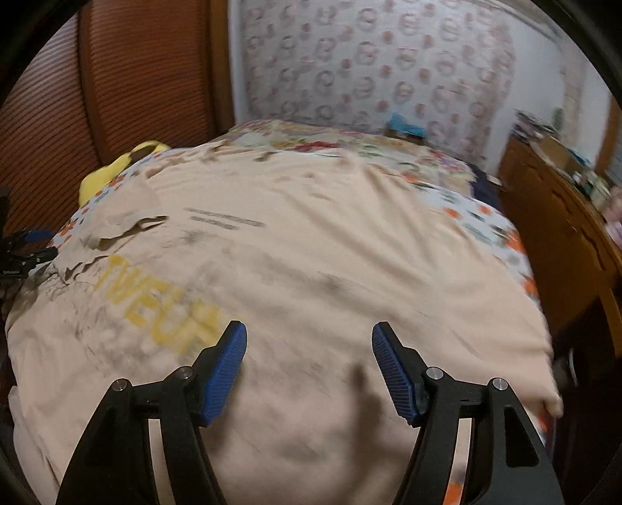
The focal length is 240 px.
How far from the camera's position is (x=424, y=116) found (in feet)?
4.641

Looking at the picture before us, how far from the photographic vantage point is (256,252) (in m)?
0.166

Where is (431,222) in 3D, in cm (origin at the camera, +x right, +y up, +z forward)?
(10.6, 3.6, 19.3)

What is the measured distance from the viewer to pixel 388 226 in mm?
187

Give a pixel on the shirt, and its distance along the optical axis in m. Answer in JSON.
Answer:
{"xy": [311, 249], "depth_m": 0.169}

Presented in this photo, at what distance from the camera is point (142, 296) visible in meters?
0.140

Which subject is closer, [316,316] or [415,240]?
[316,316]

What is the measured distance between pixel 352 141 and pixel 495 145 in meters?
1.298

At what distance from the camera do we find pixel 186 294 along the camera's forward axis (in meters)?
0.143

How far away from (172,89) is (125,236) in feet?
3.461

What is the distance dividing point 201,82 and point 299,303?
1.338 meters

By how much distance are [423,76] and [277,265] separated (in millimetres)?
1893

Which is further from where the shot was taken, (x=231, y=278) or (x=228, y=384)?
(x=231, y=278)

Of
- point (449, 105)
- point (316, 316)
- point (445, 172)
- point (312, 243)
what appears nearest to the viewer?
point (316, 316)

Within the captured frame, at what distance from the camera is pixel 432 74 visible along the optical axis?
3.868ft

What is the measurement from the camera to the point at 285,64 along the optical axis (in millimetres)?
1469

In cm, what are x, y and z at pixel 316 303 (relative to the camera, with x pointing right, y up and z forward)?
(0.4, -2.2, 13.9)

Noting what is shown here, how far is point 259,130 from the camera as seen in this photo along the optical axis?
1.046 metres
